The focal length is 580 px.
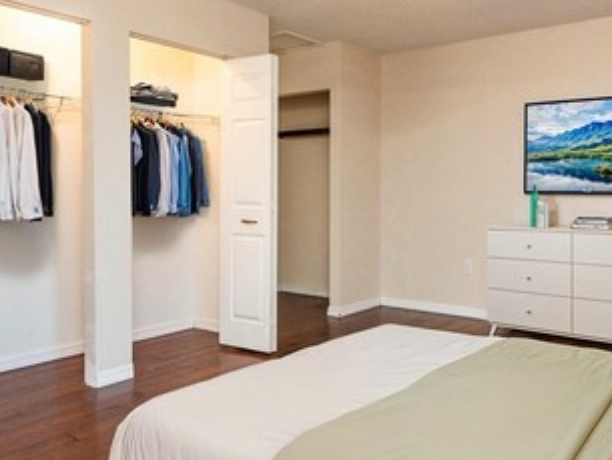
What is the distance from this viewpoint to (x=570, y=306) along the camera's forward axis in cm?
415

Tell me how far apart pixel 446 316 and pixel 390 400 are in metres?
3.61

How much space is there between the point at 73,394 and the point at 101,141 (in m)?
1.46

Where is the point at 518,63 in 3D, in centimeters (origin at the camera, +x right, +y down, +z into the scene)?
(183, -142, 479)

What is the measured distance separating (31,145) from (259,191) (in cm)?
143

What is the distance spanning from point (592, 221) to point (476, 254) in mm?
1156

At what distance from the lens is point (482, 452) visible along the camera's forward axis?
1480 mm

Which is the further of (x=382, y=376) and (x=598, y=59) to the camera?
(x=598, y=59)

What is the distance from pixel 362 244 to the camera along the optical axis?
5655 millimetres

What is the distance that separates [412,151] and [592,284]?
7.15 feet

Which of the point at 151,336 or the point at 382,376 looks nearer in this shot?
the point at 382,376

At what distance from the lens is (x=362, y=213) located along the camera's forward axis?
5.63m

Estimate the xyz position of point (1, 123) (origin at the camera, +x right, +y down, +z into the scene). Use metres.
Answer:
(-1.78, -0.63, 3.67)

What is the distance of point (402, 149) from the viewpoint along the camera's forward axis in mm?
5645

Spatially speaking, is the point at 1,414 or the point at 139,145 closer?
the point at 1,414

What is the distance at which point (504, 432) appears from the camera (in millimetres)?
1590

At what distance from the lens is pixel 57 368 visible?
13.2 ft

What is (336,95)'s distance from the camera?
5.37m

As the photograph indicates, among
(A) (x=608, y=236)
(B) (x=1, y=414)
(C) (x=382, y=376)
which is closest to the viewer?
(C) (x=382, y=376)

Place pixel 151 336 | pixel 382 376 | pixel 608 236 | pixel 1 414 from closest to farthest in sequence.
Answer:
pixel 382 376
pixel 1 414
pixel 608 236
pixel 151 336

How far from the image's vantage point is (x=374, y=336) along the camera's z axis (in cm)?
270

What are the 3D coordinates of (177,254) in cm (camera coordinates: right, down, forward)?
(-102, 19, 496)

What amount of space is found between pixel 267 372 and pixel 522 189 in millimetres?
3393
